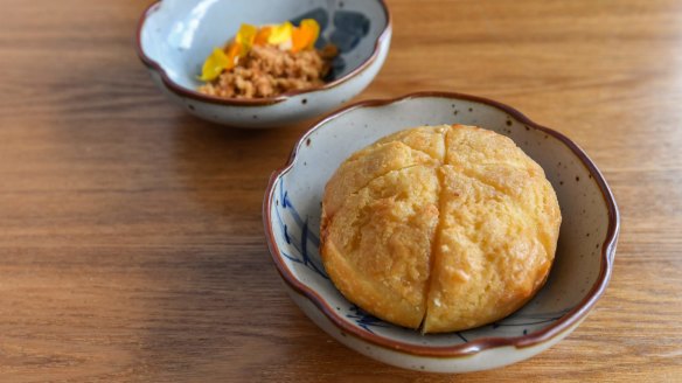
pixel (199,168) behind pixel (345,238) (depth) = 4.0 inches
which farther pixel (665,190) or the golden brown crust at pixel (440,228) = pixel (665,190)
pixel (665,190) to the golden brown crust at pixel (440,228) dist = 5.6 inches
